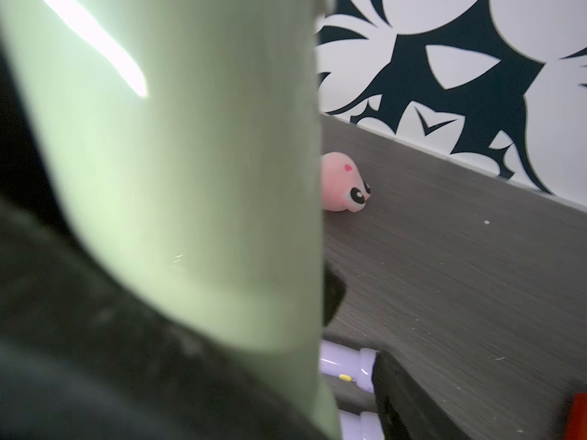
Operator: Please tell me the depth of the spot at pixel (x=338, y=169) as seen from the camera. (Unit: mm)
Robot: 402 millimeters
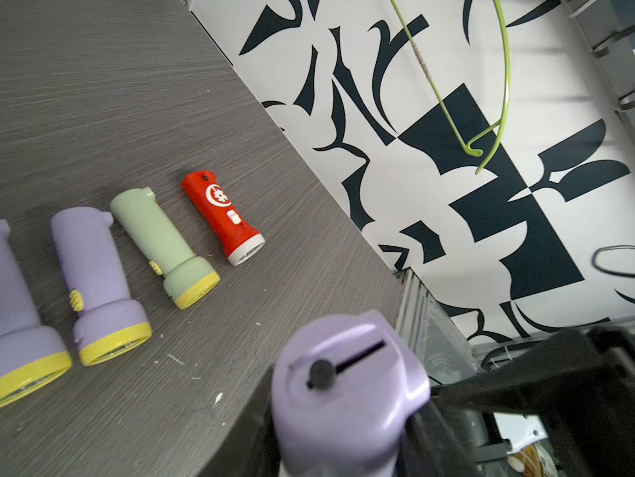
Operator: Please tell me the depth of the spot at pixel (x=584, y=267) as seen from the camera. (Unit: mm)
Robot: 480 millimeters
